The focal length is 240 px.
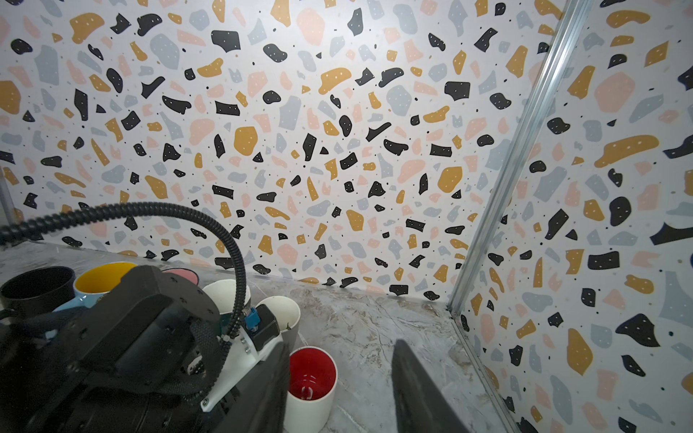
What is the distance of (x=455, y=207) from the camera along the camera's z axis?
631mm

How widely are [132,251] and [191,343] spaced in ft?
2.190

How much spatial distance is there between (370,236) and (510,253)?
33.0cm

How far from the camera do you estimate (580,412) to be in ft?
1.251

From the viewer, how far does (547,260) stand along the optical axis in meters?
0.482

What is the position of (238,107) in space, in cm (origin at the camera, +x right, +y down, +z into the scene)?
(-23.0, -22.3, 54.6)

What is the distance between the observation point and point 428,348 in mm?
546

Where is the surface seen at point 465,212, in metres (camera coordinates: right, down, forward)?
(0.326, -0.004, 0.636)

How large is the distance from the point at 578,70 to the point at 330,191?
1.814 feet

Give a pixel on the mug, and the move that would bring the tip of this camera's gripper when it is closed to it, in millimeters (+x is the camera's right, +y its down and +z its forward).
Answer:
(311, 378), offset (-49, 213, 323)

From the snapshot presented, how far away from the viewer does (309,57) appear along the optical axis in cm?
51.7

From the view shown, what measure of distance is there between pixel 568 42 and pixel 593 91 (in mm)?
119

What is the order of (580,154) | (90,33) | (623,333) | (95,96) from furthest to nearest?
(95,96)
(90,33)
(580,154)
(623,333)

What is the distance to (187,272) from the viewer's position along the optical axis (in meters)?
0.453

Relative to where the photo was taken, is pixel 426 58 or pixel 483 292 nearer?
pixel 426 58

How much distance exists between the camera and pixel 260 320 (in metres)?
0.265

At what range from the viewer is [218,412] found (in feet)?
0.737
